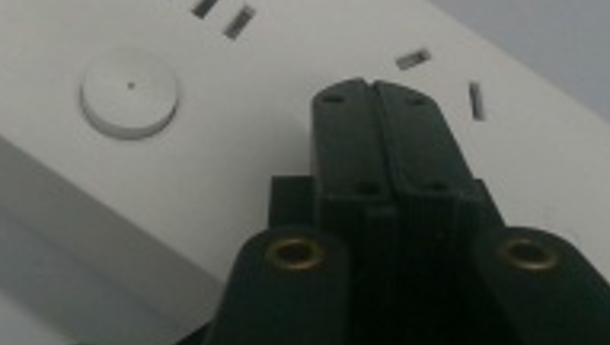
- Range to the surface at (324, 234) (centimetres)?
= 7.4
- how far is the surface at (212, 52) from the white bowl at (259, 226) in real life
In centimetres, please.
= not visible
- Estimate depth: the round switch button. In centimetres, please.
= 10.3
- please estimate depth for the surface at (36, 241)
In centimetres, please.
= 12.3
